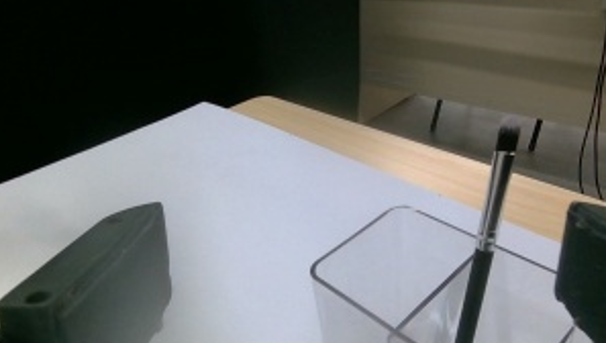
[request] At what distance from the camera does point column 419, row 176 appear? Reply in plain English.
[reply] The z-distance from the camera to point column 419, row 176 is 446 millimeters.
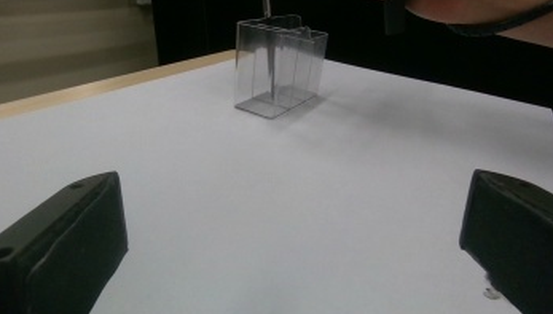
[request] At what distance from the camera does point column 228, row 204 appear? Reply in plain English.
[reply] The z-distance from the camera to point column 228, row 204 is 257 millimeters.
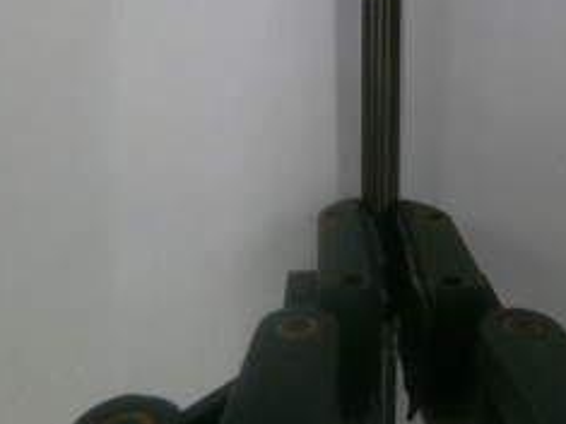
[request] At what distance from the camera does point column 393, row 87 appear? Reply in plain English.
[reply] The z-distance from the camera to point column 393, row 87 is 93 millimeters.
